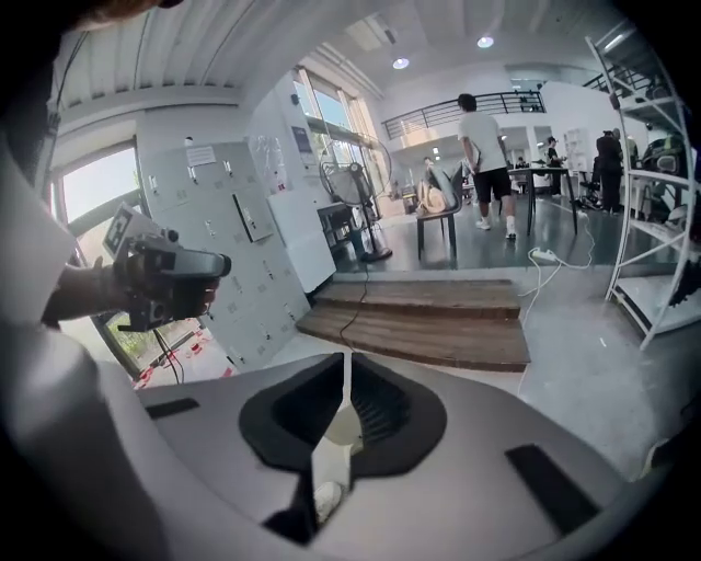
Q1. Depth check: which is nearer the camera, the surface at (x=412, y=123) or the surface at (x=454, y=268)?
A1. the surface at (x=454, y=268)

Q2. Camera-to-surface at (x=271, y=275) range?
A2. approximately 139 cm

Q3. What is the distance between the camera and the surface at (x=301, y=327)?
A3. approximately 151 cm

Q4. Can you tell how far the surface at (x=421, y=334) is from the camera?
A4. approximately 100 cm

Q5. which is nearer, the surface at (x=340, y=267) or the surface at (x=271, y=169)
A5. the surface at (x=271, y=169)

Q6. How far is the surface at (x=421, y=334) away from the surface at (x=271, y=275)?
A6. approximately 129 cm

